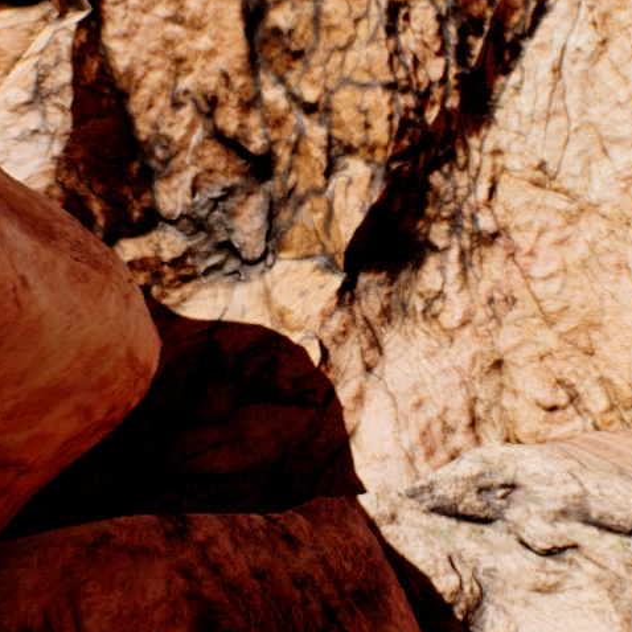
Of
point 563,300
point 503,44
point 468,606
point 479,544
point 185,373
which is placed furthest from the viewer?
point 503,44

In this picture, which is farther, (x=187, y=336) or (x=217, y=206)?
(x=217, y=206)

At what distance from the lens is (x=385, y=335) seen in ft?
46.2

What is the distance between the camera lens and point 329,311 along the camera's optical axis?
1325 cm

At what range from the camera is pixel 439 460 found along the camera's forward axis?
11703 mm

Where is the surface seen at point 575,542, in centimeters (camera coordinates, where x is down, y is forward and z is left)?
(489, 875, -561)

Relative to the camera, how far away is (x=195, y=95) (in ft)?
48.3

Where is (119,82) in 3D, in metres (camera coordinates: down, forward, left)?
(-7.99, 15.05, 6.69)

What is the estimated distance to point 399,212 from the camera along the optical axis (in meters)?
14.1

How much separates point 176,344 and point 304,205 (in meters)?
6.12

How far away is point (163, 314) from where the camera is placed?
1423 cm

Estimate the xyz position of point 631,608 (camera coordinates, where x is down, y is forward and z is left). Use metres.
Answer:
(5.81, 7.98, -6.27)

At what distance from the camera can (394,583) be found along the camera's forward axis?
7.49 m

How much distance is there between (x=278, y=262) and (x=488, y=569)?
11070 mm

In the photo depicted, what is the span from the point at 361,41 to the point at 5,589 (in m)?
14.7

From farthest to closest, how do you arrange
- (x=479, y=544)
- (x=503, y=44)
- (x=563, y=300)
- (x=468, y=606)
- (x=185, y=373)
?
(x=503, y=44) > (x=563, y=300) > (x=185, y=373) > (x=479, y=544) > (x=468, y=606)

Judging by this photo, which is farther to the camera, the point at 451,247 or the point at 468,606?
the point at 451,247

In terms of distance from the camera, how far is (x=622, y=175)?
14.9 m

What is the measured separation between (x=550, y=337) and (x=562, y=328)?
533 millimetres

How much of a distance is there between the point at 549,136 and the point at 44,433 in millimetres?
16925

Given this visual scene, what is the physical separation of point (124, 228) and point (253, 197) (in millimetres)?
4438

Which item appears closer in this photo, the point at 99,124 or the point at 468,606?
the point at 468,606

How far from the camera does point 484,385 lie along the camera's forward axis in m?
13.2
